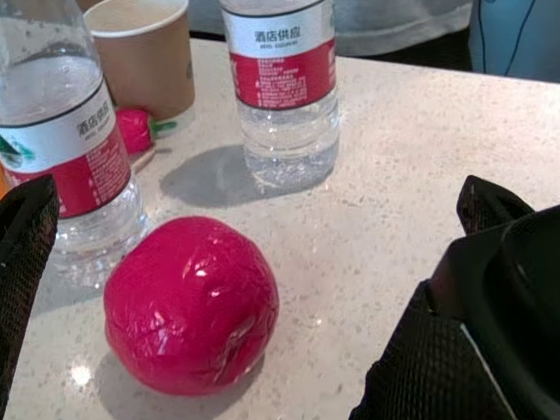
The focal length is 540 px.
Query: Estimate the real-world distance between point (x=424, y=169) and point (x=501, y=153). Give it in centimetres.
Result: approx 5.4 cm
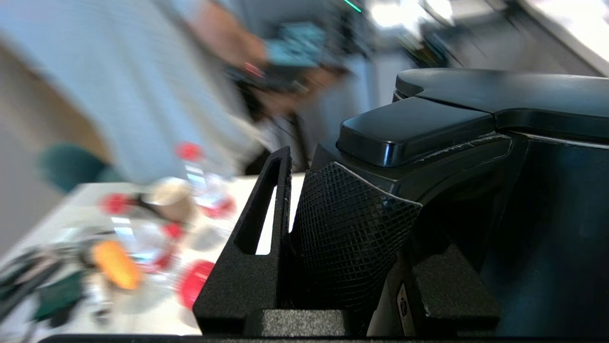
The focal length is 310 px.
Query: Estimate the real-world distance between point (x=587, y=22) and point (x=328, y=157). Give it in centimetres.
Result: approx 143.2 cm
